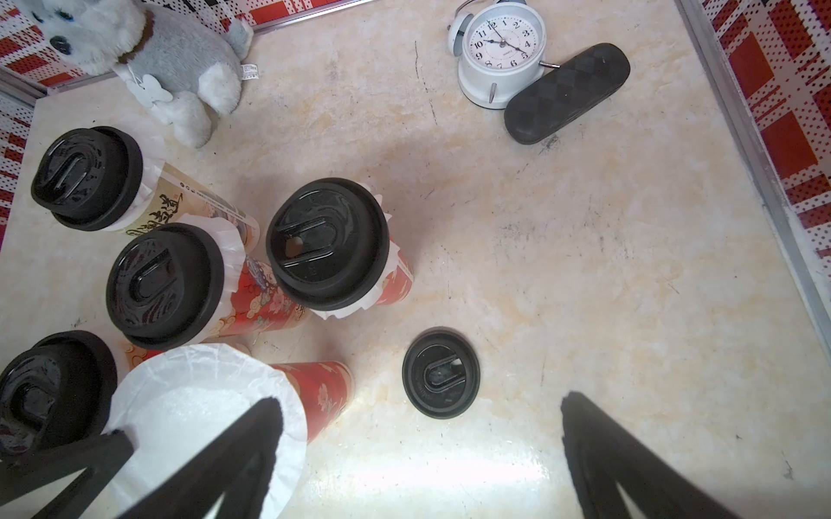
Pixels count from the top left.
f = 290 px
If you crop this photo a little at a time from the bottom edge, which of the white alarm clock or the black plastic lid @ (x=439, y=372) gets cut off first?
the black plastic lid
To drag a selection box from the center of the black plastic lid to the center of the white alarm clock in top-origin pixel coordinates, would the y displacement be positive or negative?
negative
